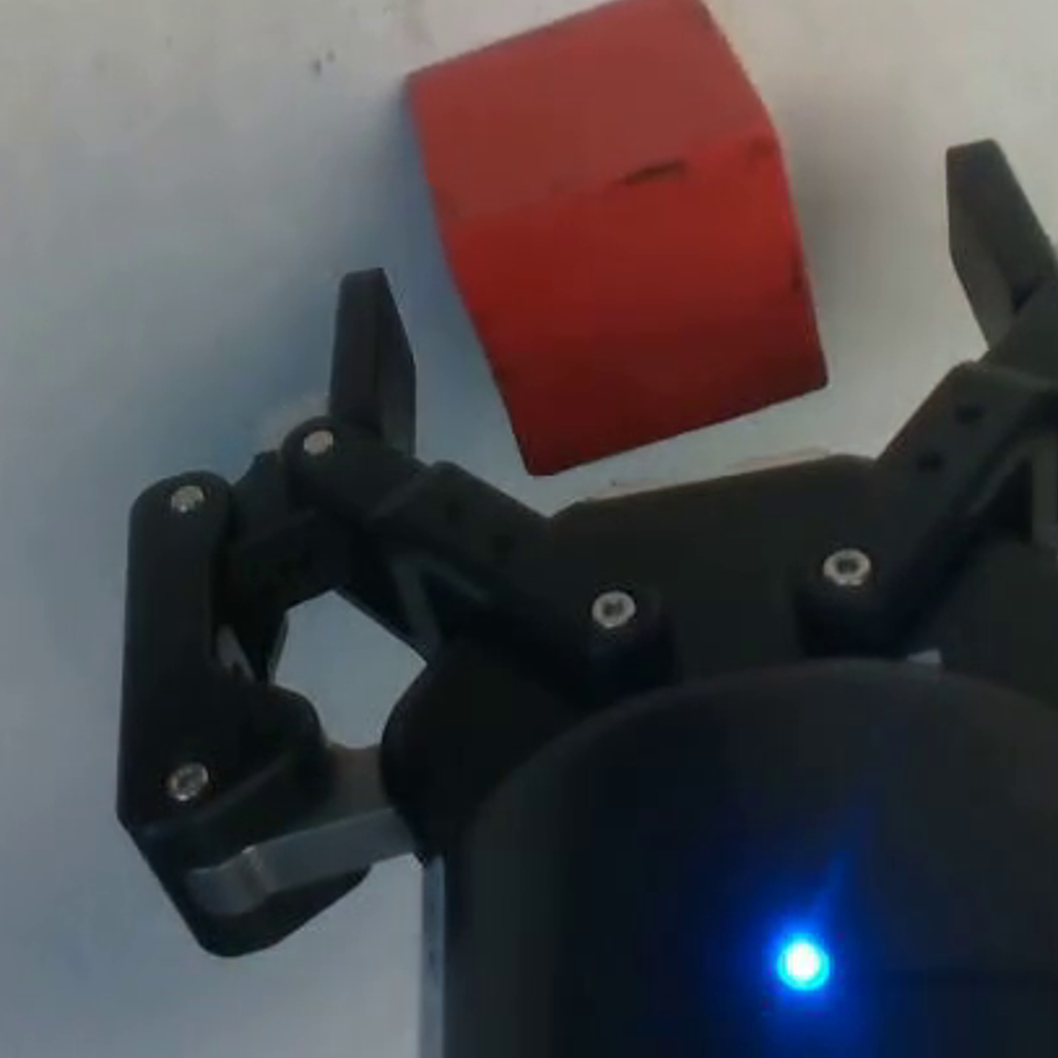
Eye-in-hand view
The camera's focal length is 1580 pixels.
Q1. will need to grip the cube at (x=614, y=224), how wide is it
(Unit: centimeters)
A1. 4.8 cm

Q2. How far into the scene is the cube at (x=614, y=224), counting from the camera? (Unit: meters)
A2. 0.217 m

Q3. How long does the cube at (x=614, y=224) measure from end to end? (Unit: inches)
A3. 2.6 in

